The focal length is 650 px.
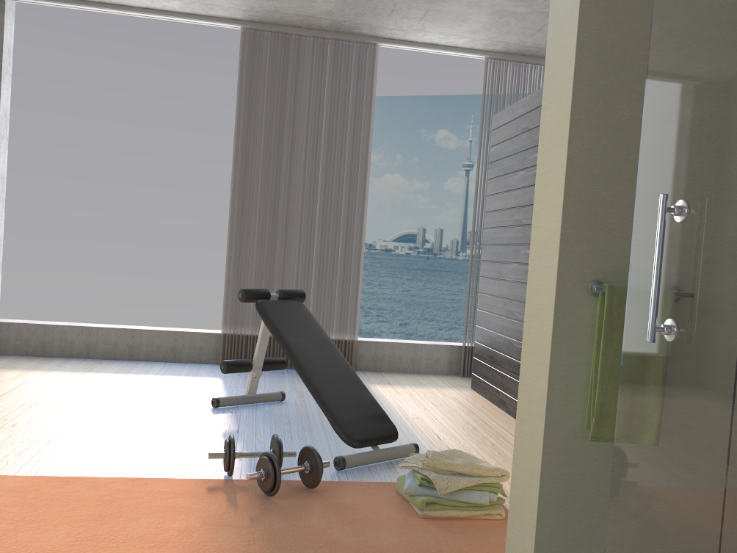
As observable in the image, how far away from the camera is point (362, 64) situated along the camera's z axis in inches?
211

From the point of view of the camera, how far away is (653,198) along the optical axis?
4.62ft

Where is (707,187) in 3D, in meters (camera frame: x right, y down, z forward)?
(0.64, -0.17, 1.24)

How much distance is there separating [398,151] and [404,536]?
1363 inches

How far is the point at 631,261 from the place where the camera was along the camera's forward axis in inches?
58.2

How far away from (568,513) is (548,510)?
6 centimetres

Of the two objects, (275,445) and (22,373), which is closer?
(275,445)

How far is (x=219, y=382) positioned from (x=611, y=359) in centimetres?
342

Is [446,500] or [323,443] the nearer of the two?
[446,500]

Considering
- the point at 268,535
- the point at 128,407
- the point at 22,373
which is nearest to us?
the point at 268,535

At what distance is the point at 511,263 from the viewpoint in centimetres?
449

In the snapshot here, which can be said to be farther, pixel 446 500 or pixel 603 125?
pixel 446 500

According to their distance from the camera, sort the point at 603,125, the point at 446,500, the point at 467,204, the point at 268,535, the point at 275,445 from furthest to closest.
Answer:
1. the point at 467,204
2. the point at 275,445
3. the point at 446,500
4. the point at 268,535
5. the point at 603,125

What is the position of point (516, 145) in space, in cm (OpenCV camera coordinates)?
(103, -91, 453)

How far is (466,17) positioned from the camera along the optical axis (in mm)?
4751

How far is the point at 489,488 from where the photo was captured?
2.55m

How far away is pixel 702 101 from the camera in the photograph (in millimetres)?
1272

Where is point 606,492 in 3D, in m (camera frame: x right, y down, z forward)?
(0.67, 0.61, 1.84)

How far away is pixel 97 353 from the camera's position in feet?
17.1

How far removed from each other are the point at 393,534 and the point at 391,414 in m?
1.77

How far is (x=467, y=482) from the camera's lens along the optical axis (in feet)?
8.24

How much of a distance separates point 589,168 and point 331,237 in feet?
12.2

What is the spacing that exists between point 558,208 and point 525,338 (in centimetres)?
41
